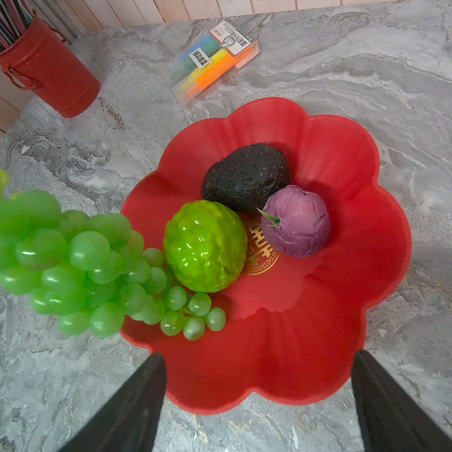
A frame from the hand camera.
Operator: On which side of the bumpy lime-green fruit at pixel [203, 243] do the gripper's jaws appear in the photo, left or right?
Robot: right
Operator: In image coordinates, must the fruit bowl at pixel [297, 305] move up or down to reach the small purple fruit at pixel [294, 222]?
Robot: up
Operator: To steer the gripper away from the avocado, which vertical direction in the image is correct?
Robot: down
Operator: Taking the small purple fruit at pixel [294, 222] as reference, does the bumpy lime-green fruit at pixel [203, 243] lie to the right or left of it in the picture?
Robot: left
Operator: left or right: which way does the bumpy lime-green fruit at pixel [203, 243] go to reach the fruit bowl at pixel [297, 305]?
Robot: right
